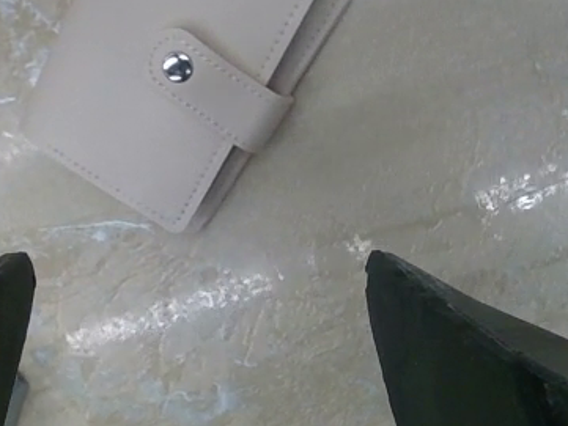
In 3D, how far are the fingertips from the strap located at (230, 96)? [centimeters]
Roughly 6.7 centimeters.
